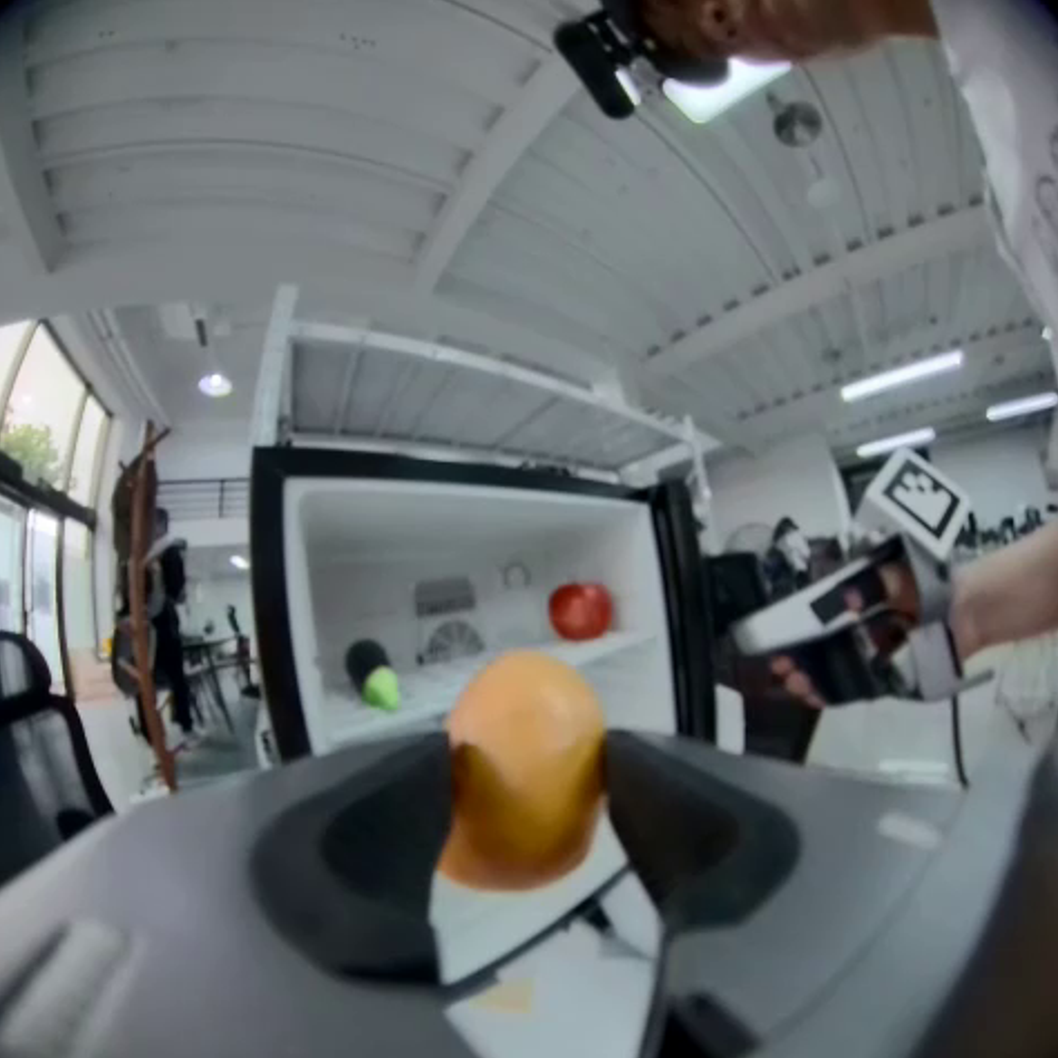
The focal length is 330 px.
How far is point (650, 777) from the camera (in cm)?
7.3
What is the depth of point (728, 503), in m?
4.310
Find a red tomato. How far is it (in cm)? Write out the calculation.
Position in the image: (583, 610)
Opposite edges: (550, 612), (614, 612)
Size in pixels = 614 - 550 = 64 px
Actual size ≈ 7.7 cm
Depth = focal length · actual size / size in pixels = 330 · 7.7 / 64 = 39.7 cm
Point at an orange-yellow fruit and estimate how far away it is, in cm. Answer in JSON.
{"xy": [523, 766], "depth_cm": 9.0}
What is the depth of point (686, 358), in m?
2.145
